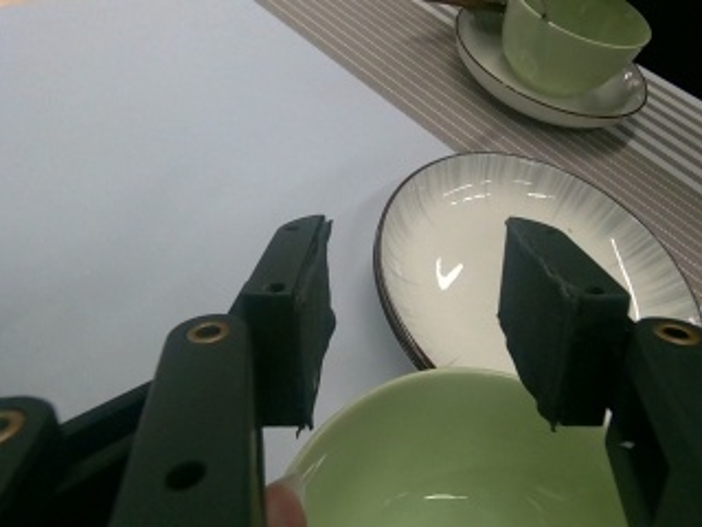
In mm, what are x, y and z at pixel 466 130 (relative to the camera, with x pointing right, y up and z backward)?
(91, 104, -367)

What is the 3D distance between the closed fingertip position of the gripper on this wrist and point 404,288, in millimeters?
141

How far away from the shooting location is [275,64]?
0.37 metres

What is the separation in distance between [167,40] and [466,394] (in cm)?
35.0

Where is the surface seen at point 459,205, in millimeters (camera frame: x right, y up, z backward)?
(67, 36, -288)

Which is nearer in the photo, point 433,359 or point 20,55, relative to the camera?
point 433,359

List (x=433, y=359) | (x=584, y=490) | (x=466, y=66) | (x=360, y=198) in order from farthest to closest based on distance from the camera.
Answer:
(x=466, y=66)
(x=360, y=198)
(x=433, y=359)
(x=584, y=490)

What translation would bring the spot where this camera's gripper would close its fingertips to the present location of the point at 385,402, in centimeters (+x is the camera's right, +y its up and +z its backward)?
(-0.2, -4.6, -3.3)

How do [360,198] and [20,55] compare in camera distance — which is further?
[20,55]

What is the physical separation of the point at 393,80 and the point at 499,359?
25.3 cm

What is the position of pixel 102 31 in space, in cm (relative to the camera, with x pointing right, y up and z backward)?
(-18.1, 17.0, -36.0)

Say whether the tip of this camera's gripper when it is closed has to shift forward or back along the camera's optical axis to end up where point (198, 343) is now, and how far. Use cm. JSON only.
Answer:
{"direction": "back", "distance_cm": 3.4}

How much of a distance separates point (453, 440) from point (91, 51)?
353mm

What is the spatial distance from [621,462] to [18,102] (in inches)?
14.29

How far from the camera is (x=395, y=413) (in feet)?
0.47

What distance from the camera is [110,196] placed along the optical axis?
274 mm

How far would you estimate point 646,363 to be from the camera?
0.209ft

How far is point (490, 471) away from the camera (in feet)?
0.52

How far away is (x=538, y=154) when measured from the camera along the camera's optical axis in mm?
365

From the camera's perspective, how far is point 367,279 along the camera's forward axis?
269mm

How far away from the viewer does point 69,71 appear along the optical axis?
0.33m

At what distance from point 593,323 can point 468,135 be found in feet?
1.03

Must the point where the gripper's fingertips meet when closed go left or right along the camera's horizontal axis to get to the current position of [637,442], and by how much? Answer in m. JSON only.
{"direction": "right", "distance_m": 0.030}

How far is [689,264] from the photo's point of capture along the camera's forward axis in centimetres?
32.3

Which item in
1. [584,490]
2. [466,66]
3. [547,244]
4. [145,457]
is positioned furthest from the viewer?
[466,66]

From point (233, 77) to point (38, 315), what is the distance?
0.696 feet

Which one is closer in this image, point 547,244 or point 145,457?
point 145,457
